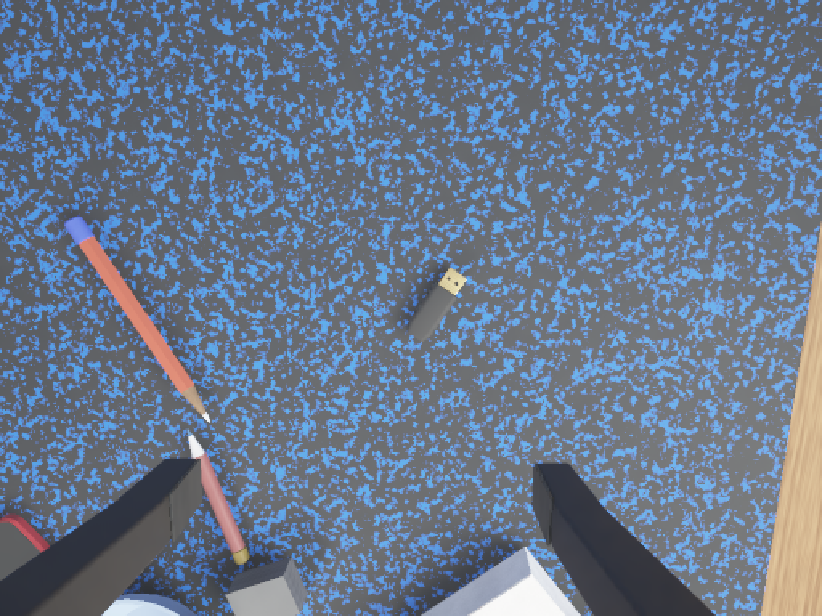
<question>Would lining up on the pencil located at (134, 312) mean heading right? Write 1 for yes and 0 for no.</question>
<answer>0</answer>
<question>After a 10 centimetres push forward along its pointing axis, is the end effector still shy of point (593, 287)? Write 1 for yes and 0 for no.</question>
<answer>1</answer>
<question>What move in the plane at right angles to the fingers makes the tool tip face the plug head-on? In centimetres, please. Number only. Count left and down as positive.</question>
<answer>[-2.4, -0.5]</answer>
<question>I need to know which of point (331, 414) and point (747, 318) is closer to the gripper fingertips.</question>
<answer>point (331, 414)</answer>
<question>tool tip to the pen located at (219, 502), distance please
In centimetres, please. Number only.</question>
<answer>28.5</answer>
